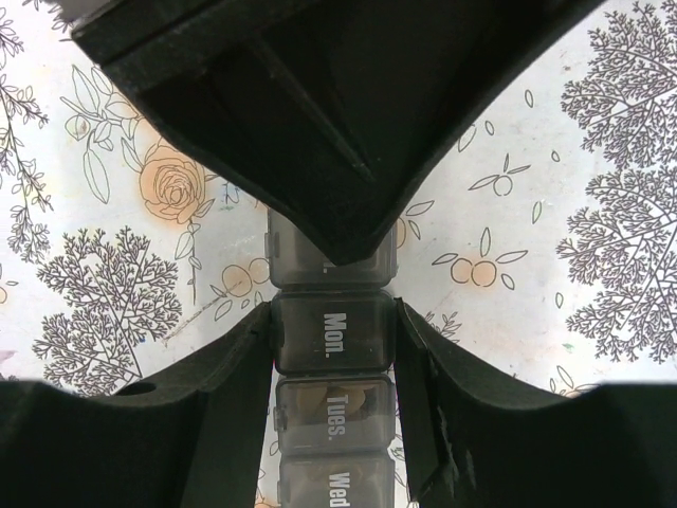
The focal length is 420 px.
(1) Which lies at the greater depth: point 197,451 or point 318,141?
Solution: point 318,141
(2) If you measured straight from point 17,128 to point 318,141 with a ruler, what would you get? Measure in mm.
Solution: 139 millimeters
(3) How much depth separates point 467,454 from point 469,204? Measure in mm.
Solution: 81 millimeters
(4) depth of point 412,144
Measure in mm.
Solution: 87 millimeters
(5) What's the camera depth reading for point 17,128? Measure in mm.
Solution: 156 millimeters
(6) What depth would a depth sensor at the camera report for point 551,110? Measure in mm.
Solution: 137 millimeters
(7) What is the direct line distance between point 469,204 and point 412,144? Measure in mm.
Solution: 66 millimeters
